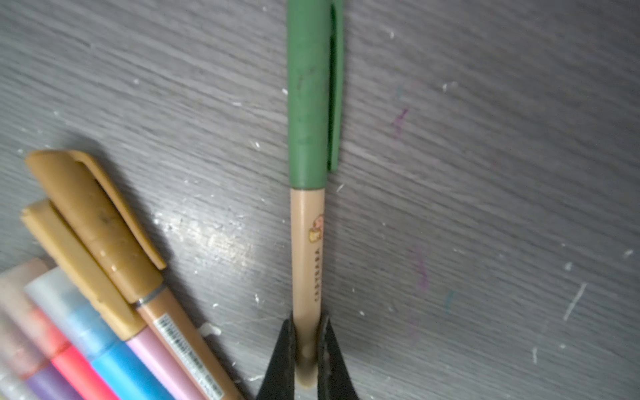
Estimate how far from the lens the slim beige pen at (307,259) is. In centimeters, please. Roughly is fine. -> about 8 cm
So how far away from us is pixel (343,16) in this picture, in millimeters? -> about 72 mm
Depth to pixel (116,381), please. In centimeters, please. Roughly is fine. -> about 9 cm
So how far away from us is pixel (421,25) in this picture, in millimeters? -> about 71 mm
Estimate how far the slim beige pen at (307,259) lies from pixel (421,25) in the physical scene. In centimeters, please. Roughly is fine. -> about 8 cm
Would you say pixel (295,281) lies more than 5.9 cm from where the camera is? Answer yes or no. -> yes
